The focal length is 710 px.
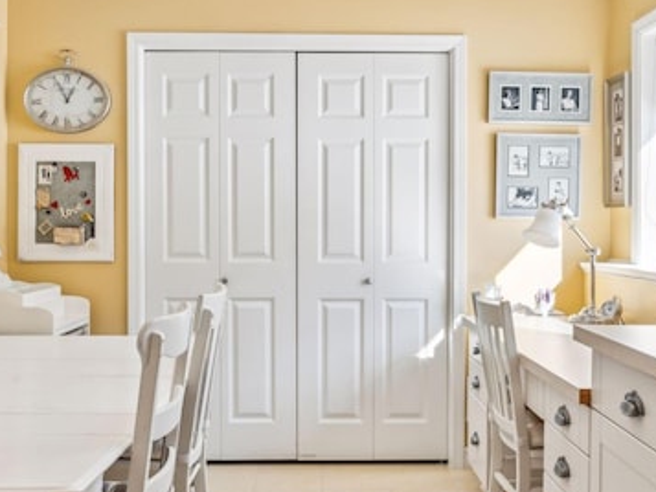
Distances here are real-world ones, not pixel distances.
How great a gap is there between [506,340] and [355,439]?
56.1 inches

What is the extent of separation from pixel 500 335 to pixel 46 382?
150cm

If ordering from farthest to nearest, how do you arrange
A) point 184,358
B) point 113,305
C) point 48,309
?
point 113,305 → point 48,309 → point 184,358

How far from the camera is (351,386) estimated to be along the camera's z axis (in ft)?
11.7

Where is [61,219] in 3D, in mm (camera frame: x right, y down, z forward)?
(-1319, -132, 3448)

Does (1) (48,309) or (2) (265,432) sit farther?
(2) (265,432)

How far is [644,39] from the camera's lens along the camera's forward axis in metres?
3.23

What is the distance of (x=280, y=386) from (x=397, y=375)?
596 mm

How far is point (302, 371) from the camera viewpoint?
357cm

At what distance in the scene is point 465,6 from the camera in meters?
3.54

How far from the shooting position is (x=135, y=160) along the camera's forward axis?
344 cm

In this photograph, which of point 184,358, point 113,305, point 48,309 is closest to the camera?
point 184,358

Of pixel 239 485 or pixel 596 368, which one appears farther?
pixel 239 485

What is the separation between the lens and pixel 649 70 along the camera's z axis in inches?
128

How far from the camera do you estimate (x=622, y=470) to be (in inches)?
65.1

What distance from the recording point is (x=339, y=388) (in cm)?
358

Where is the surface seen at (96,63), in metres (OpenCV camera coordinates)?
(-1.15, -0.91, 3.45)

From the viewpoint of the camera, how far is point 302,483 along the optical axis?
3320 mm

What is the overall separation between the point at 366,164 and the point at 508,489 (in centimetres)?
168

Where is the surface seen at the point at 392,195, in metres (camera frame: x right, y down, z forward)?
(0.32, -0.25, 3.55)

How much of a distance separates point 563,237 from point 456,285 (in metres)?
0.59

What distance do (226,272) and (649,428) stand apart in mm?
2362
